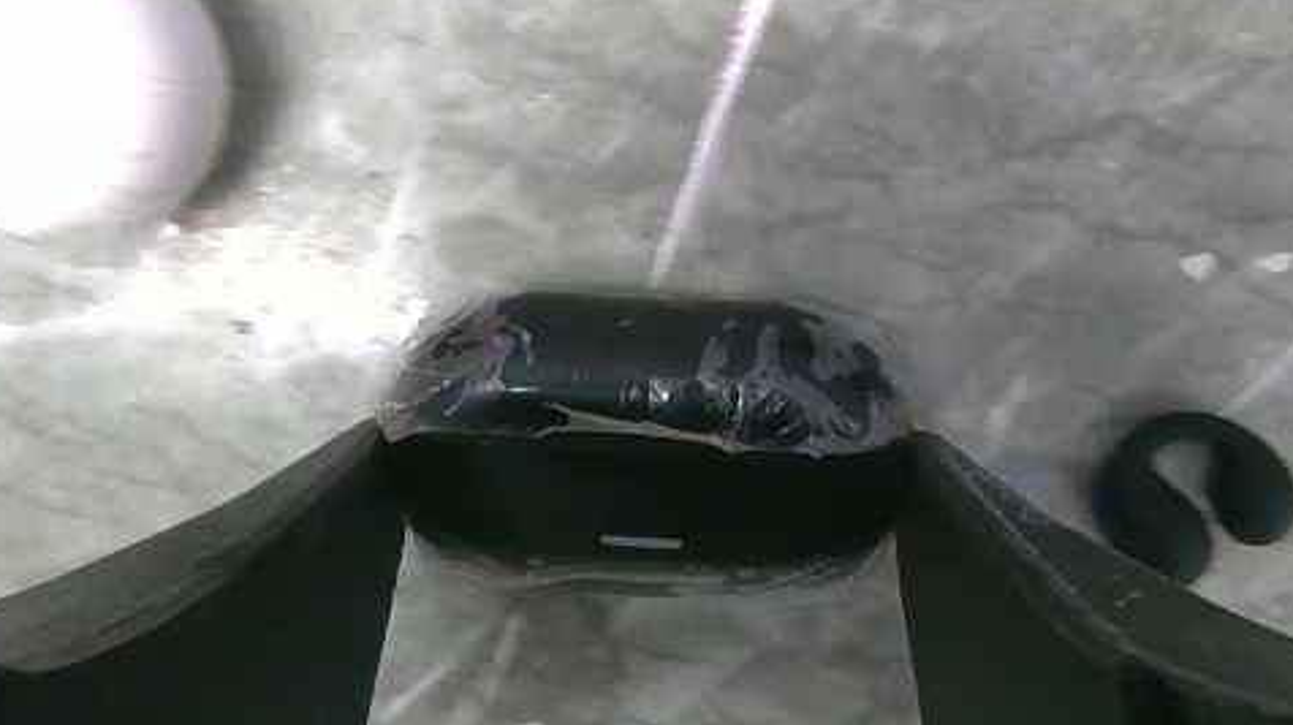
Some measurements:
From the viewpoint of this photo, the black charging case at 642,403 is 12.5 cm away.
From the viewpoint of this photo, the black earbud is 15.0 cm away.
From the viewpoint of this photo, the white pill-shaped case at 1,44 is 11.7 cm away.
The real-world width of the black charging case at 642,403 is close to 3.7 cm.
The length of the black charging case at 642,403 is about 6.6 cm.
